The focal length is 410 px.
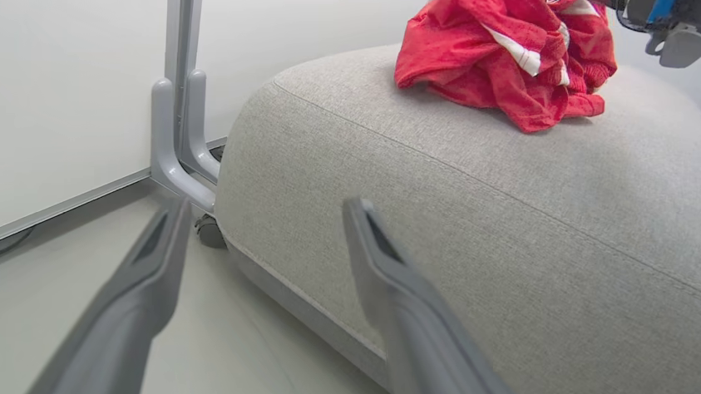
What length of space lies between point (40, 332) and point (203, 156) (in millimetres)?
404

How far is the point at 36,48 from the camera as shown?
0.41 meters

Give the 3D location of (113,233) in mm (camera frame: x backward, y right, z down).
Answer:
(-634, -398, 63)

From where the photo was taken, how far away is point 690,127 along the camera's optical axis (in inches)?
23.55

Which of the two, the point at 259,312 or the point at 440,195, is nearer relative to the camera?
the point at 440,195

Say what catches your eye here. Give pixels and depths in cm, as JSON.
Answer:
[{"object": "seat", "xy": [496, 242], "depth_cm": 35.6}, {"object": "clothing", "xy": [496, 42], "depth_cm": 39.8}, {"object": "grey post", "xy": [185, 60], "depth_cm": 64.0}]

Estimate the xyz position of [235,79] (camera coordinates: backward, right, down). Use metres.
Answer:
(-0.778, -0.226, -0.235)

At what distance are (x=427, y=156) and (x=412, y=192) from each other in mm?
36

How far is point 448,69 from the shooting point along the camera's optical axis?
40.4 cm

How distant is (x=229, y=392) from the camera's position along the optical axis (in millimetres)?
487

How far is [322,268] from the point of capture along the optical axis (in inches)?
17.92

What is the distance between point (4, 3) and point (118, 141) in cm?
25.5

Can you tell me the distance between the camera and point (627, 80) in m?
0.78

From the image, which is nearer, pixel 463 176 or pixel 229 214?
pixel 463 176

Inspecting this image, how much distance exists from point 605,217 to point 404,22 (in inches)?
47.71

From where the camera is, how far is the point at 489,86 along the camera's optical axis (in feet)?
1.39

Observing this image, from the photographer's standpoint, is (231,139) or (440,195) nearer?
(440,195)

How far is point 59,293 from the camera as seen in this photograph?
51.4 centimetres
